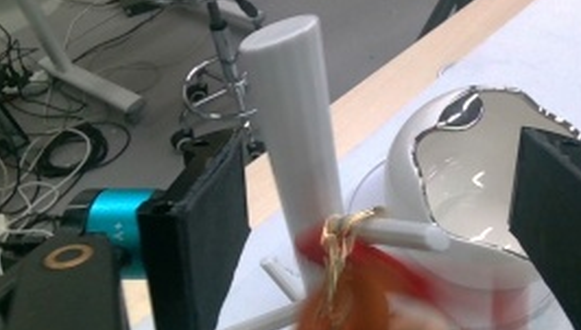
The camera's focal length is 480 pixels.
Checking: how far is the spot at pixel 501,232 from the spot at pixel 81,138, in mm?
About 1401 millimetres.
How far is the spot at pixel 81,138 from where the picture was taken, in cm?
About 148.8 centimetres.
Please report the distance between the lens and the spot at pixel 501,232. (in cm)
About 32.3 centimetres.
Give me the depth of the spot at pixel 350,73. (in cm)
About 152.6 centimetres.
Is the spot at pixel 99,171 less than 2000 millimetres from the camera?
Yes.
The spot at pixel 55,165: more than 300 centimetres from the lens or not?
No.
